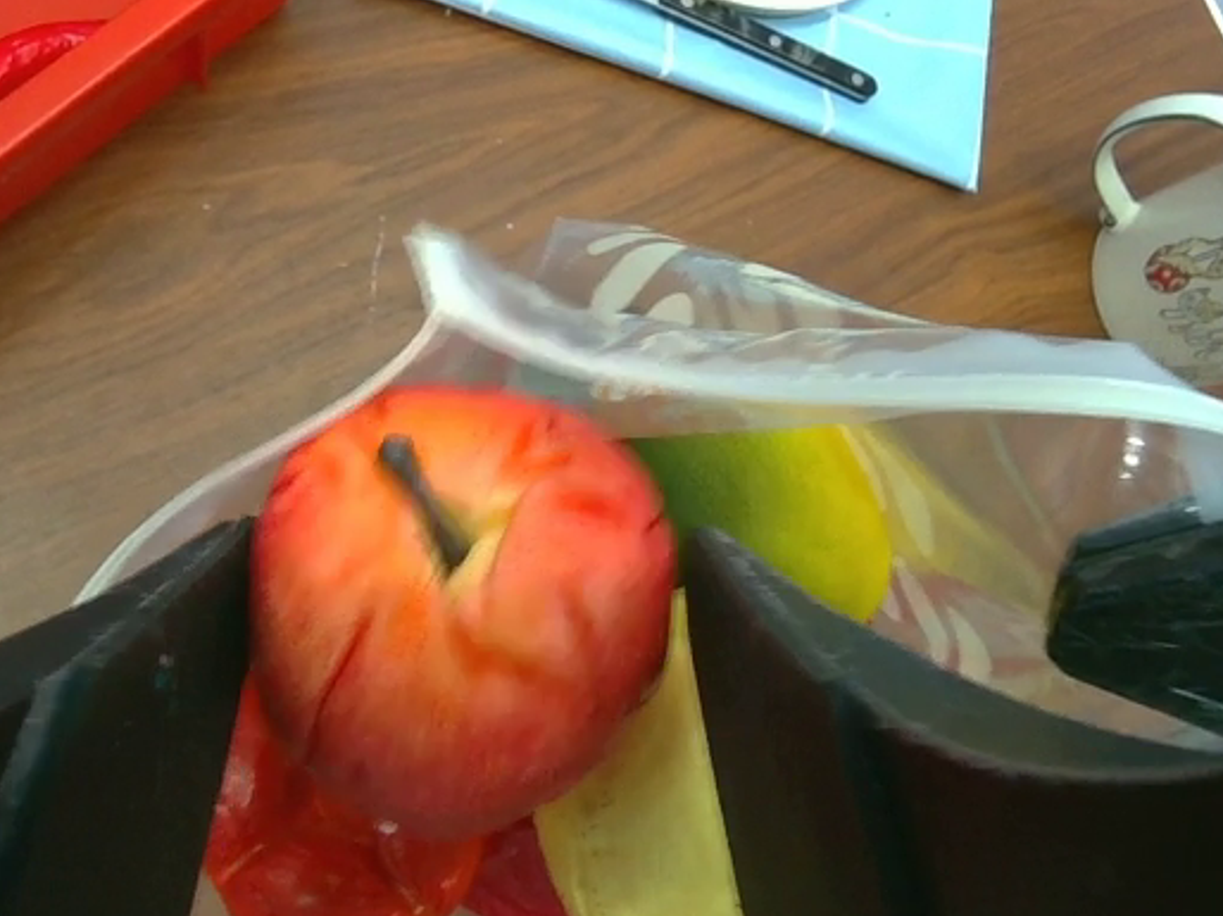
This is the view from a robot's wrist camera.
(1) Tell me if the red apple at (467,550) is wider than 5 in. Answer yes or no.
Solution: no
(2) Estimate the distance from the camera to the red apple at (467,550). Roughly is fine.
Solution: 5 in
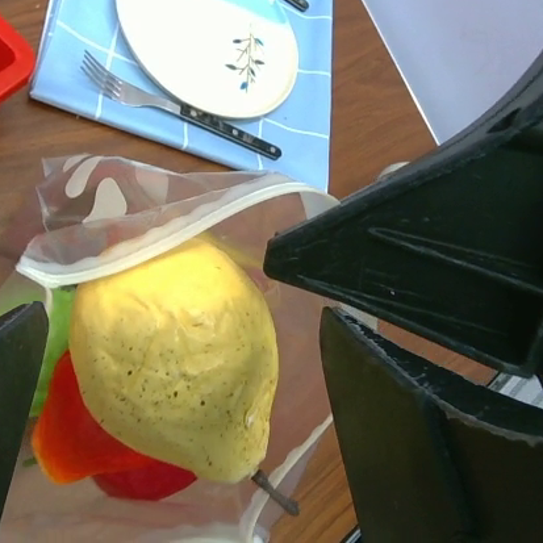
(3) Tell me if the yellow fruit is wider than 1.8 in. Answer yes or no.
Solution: yes
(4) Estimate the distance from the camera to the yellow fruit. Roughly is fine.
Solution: 6 in
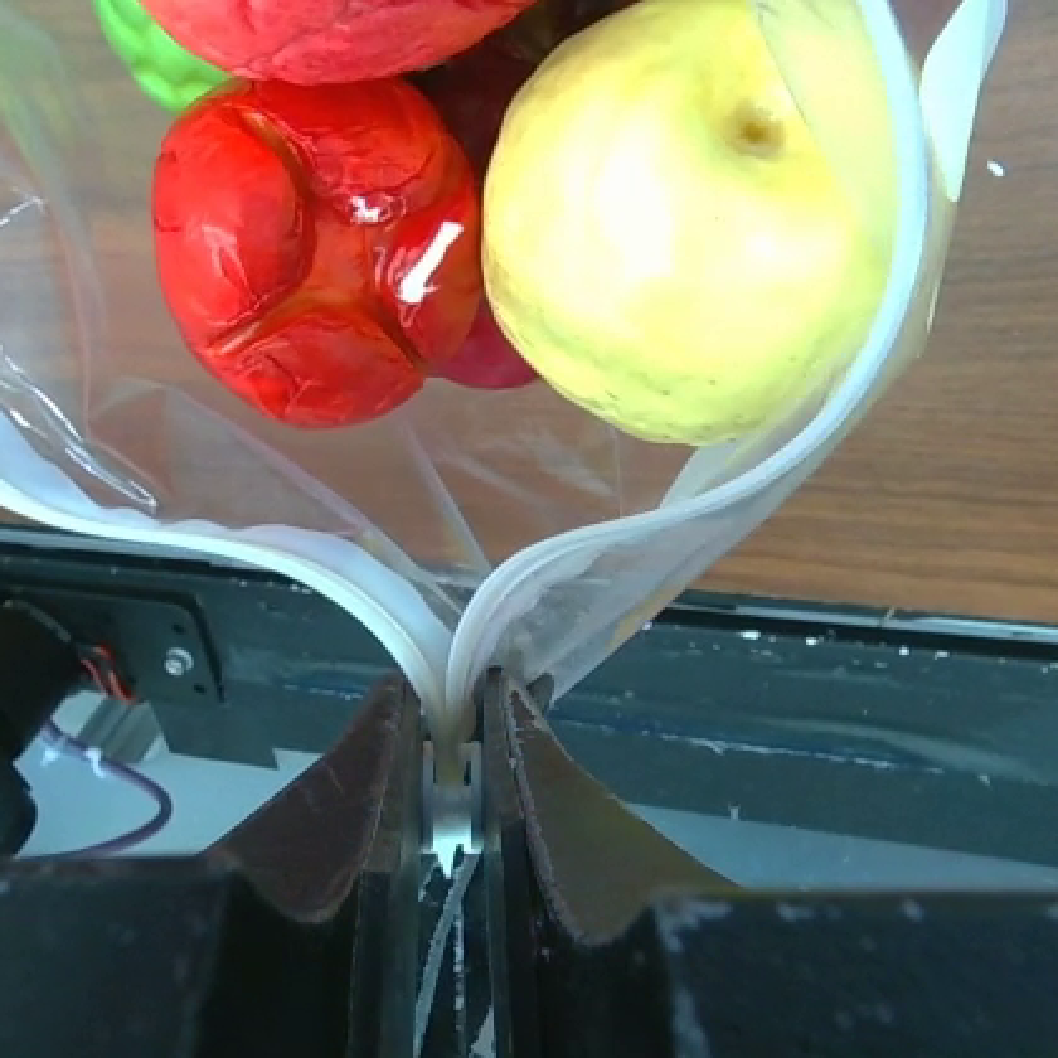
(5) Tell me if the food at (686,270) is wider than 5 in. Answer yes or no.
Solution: no
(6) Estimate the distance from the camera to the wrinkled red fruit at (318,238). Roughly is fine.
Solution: 7 in
